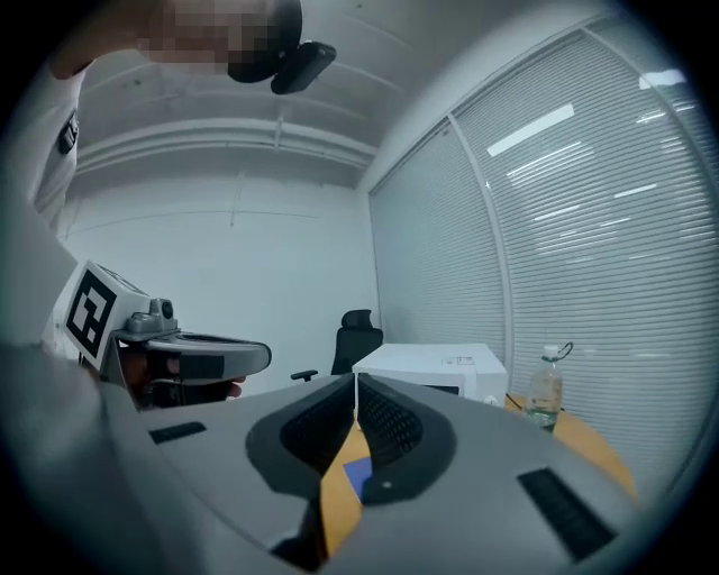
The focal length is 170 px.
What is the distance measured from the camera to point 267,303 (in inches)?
55.28

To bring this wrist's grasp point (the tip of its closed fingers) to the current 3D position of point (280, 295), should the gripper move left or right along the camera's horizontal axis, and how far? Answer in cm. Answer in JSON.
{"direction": "left", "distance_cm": 70.7}

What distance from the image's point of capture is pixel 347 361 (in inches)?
52.53

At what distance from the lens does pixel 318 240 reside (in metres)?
1.672

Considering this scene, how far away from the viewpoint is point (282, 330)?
1426 millimetres

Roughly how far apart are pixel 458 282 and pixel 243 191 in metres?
2.040

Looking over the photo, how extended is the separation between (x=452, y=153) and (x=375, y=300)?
133.4 cm

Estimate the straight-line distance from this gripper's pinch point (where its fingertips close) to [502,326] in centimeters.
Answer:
91.7

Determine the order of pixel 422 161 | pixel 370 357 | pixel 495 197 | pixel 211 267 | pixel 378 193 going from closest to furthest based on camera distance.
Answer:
pixel 370 357 < pixel 495 197 < pixel 422 161 < pixel 211 267 < pixel 378 193

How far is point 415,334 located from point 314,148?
194.8cm

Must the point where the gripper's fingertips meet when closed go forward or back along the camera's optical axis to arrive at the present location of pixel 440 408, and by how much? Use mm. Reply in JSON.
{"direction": "back", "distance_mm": 49}

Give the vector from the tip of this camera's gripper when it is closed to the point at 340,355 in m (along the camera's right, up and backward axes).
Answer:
(-0.151, -0.533, -1.313)

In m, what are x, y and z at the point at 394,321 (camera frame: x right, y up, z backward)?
(0.309, -0.286, -1.425)

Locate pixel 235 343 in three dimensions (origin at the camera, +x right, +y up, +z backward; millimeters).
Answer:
(-103, -46, -120)

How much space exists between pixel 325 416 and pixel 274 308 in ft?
5.073

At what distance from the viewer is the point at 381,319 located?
5.208 feet

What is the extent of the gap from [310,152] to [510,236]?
6.034 feet

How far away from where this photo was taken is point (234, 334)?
1249 mm

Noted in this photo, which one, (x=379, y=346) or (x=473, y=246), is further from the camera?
(x=379, y=346)

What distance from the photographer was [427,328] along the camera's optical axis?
3.665 feet

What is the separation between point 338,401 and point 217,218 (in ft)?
6.260

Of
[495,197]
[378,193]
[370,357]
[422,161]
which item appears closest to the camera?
[370,357]

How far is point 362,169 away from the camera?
179.3 centimetres

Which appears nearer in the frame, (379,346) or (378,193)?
(379,346)

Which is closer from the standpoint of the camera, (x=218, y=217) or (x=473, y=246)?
(x=473, y=246)

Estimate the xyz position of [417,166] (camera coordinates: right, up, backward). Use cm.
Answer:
(45.7, 95.5, -112.2)

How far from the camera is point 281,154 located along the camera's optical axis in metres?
1.575
